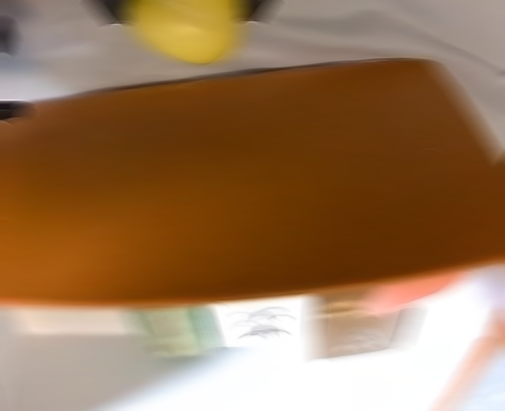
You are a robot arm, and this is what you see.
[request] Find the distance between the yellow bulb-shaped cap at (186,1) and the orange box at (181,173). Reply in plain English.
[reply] Close to 2.6 inches.
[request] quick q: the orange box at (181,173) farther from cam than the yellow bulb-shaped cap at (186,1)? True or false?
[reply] true
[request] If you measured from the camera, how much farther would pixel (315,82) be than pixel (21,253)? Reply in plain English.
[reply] Close to 2.4 inches.
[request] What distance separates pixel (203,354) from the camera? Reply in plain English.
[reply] Somewhere near 13.8 inches.
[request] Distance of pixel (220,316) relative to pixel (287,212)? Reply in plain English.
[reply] Close to 7.0 inches.
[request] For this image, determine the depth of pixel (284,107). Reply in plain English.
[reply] Looks like 7.7 inches.
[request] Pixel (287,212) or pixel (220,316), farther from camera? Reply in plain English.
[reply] Pixel (220,316) lies farther out.
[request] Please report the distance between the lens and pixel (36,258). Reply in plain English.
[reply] It's about 5.7 inches away.
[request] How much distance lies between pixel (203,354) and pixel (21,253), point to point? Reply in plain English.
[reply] About 9.1 inches, straight-line.
